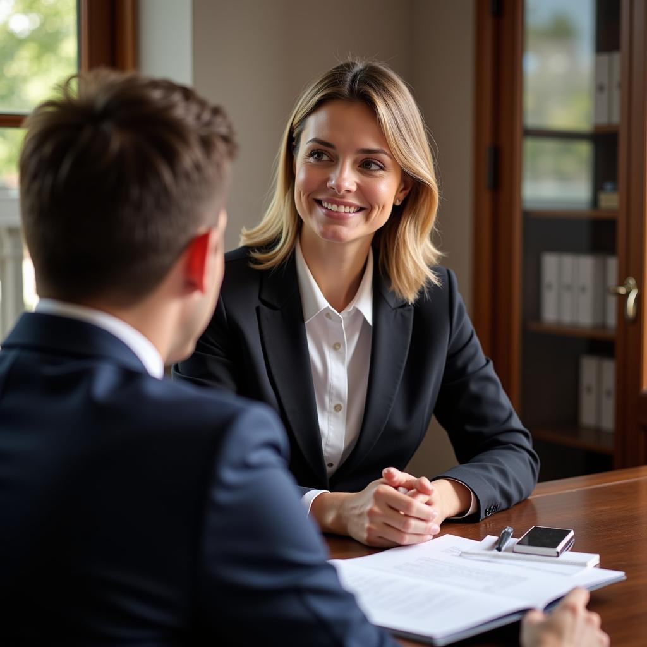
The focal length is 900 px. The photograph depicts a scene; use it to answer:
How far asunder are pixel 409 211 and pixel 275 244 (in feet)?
1.02

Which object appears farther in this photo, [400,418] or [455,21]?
[455,21]

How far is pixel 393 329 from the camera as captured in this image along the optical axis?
6.28ft

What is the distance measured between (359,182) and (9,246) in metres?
1.72

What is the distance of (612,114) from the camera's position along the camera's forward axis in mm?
2992

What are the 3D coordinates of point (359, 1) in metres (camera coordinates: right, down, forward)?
(0.14, -1.20, 3.36)

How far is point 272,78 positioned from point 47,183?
2.41m

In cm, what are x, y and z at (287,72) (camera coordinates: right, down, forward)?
(-13, -88, 317)

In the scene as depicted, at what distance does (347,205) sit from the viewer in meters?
1.88

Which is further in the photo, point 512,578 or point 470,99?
point 470,99

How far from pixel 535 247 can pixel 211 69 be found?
1.33 m

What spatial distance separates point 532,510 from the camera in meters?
1.61

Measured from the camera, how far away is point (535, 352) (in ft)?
11.1

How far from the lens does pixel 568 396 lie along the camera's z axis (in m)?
3.30

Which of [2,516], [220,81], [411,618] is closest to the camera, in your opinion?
[2,516]

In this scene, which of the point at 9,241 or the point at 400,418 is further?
the point at 9,241

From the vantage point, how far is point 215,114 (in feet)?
2.97

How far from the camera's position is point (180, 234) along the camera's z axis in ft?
2.87

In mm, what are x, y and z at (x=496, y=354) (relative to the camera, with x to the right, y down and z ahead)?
(657, 119, 3428)

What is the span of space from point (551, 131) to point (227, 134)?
2513 millimetres

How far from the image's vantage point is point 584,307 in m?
3.20

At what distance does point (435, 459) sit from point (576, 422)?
22.5 inches

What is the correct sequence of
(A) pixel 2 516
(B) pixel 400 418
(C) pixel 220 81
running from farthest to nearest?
1. (C) pixel 220 81
2. (B) pixel 400 418
3. (A) pixel 2 516
